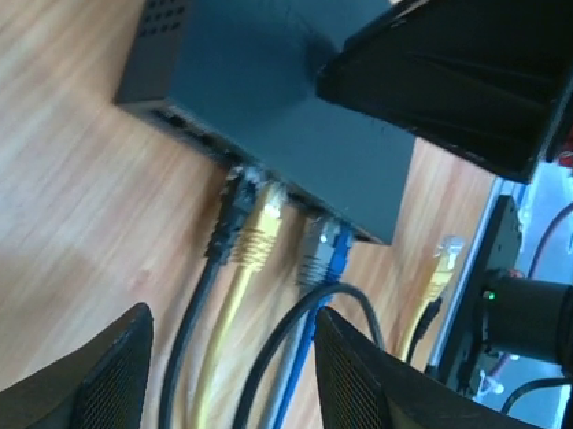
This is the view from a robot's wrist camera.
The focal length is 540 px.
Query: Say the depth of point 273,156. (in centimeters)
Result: 19.1 cm
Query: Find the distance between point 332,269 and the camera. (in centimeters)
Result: 24.7 cm
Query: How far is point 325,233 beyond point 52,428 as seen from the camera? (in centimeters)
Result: 17.2 cm
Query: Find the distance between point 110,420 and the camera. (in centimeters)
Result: 9.6 cm
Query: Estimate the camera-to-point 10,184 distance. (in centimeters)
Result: 14.0 cm
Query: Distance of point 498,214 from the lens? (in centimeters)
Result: 46.9 cm
